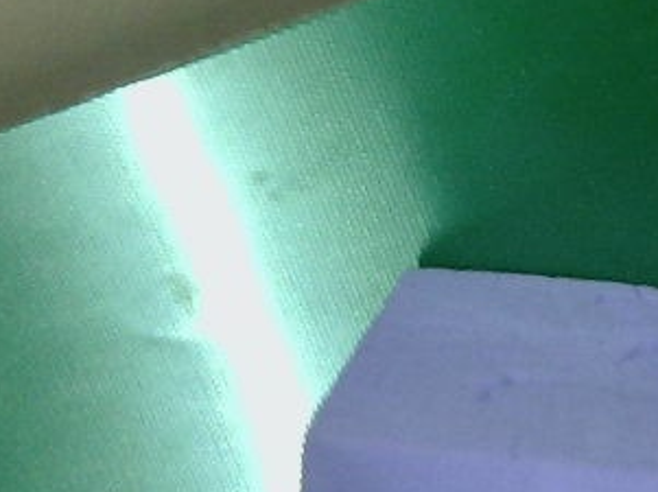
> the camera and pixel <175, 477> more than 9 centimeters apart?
Yep
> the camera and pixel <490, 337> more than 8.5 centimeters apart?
Yep
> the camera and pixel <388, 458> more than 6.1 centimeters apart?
Yep
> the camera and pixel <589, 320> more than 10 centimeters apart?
Yep
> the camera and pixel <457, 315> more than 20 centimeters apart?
Nope
